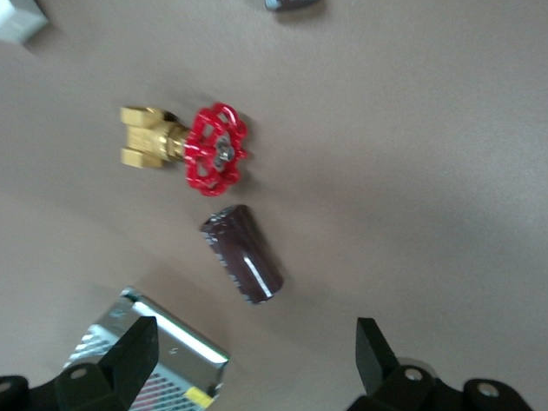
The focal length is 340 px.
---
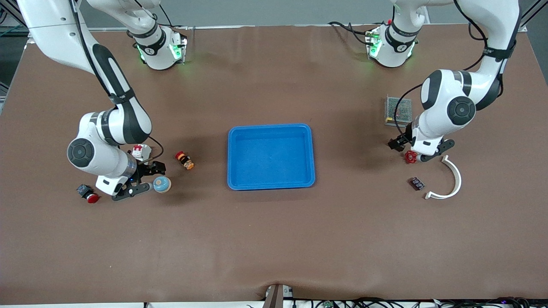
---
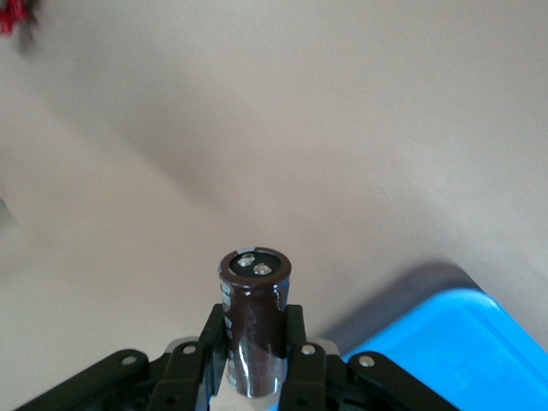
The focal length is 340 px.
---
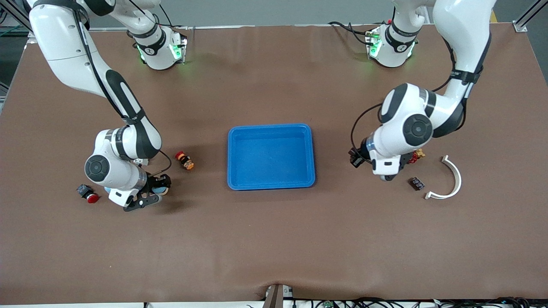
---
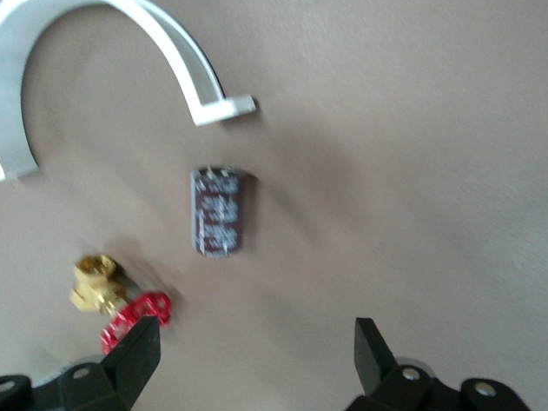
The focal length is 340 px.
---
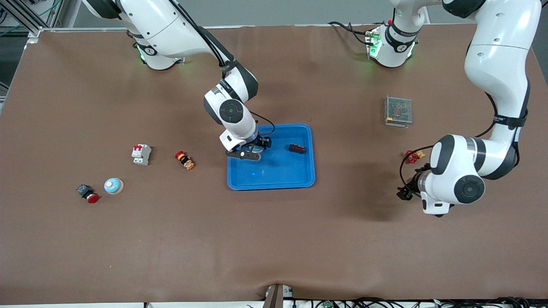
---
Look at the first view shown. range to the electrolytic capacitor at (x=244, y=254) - 0.211 m
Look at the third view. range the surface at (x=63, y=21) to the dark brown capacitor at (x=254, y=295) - 0.259 m
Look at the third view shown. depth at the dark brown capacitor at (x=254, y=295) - 0.123 m
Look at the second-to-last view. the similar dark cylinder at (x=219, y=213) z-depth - 0.183 m
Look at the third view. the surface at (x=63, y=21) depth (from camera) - 0.250 m
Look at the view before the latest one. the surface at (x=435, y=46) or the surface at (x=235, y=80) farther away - The surface at (x=235, y=80)
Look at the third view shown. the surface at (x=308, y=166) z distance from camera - 0.272 m
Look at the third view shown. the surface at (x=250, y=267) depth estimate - 0.133 m
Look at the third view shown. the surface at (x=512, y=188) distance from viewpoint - 0.263 m
